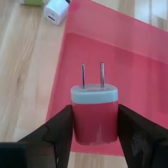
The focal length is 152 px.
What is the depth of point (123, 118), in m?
0.088
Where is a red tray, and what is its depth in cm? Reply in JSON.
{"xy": [155, 80], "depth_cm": 29.7}
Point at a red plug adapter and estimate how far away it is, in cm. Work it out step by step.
Pixel: (94, 112)
Edge pixels: (72, 107), (117, 102)
Apparent span = √((117 − 72)² + (107 − 102)²) = 45 px
Actual span ≈ 2.7 cm
Distance = focal length × actual span / apparent span = 152 × 2.7 / 45 = 9.1 cm
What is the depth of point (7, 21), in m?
0.227
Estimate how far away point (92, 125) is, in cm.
8.9
